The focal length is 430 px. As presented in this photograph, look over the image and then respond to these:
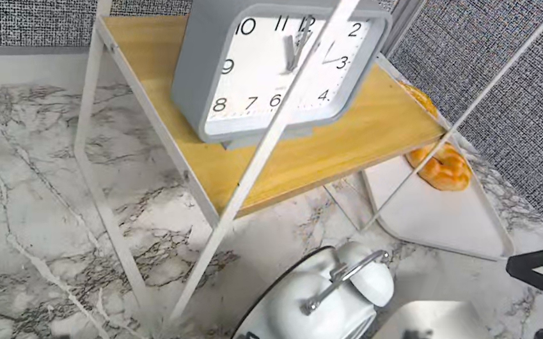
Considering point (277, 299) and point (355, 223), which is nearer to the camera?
point (277, 299)

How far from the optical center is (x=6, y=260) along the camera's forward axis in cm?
33.6

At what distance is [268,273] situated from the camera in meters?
0.444

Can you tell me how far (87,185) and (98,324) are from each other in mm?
127

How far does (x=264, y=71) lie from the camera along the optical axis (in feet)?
0.885

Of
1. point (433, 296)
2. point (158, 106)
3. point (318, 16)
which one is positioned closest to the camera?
point (318, 16)

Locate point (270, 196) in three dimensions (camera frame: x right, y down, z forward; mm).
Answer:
(-2, 15, 285)

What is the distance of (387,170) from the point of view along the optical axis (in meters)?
0.637

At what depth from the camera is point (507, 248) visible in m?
0.643

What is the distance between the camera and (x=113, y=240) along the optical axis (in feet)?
1.264

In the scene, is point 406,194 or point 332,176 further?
point 406,194

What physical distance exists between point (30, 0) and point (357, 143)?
42.5 centimetres

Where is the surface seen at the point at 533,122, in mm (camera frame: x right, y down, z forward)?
(447, -83, 788)

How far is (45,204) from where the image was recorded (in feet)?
1.242

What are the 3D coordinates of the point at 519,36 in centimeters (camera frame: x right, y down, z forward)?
(42.8, -22.3, 77.7)

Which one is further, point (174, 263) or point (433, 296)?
point (433, 296)

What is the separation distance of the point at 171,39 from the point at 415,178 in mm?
433

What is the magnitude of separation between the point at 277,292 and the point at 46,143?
0.279 metres

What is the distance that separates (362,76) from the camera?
13.08 inches

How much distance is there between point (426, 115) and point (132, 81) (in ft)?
0.965

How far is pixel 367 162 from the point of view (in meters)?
0.356

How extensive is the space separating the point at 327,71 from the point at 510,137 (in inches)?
25.13

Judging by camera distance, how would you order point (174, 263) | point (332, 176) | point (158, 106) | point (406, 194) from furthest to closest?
point (406, 194)
point (174, 263)
point (332, 176)
point (158, 106)
